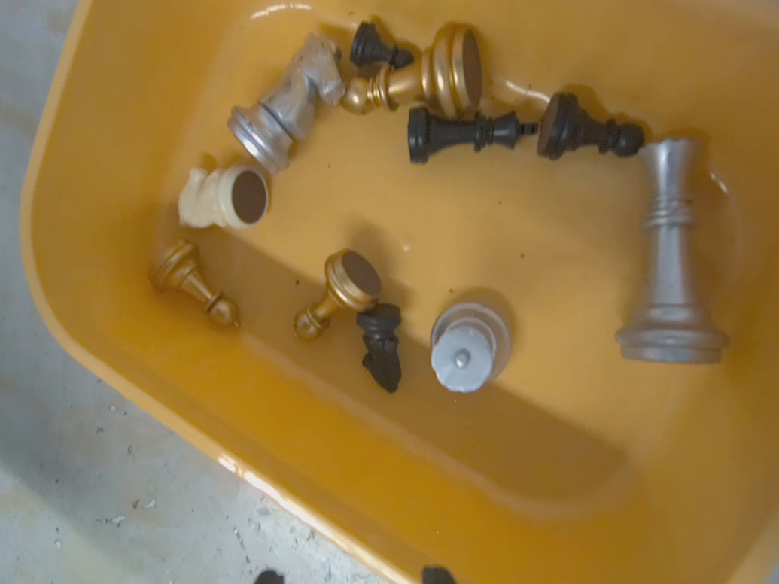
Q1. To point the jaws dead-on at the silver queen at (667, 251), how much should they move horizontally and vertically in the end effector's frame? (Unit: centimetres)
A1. In the gripper frame, pointing the fingers straight at the silver queen at (667, 251) calls for a shift of 9.9 cm to the right and 2.4 cm up.

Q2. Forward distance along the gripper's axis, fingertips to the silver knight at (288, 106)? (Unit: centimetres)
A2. 14.0 cm ahead.

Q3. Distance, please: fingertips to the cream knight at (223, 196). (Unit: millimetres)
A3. approx 146 mm

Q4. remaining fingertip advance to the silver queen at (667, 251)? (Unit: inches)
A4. Around 3.4 in to go.

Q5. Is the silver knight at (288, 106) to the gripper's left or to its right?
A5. It's left for the silver knight at (288, 106).

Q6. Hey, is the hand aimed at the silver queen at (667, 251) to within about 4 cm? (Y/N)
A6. N.

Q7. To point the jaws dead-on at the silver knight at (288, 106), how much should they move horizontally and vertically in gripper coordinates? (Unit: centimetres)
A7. You'd move 2.7 cm to the left and 5.8 cm up.

